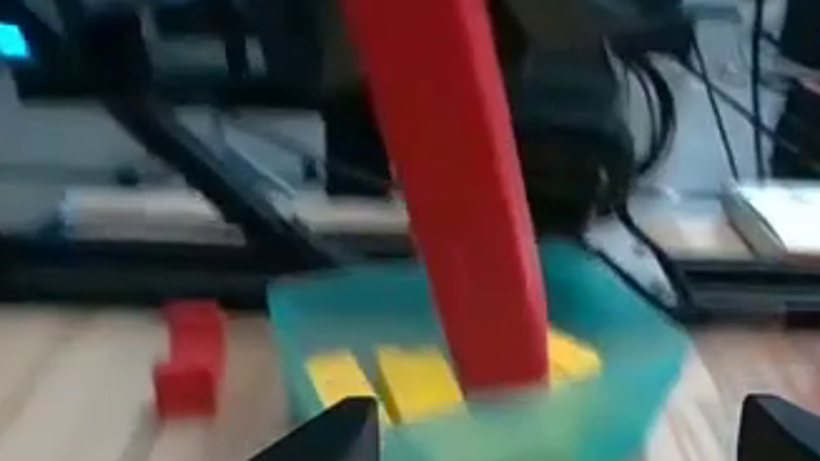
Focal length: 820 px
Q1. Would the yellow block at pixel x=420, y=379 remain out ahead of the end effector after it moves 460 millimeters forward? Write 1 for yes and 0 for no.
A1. 0

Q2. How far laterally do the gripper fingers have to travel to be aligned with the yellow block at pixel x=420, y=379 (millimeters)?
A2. left: 40 millimeters

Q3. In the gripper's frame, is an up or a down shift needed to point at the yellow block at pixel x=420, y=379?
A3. down

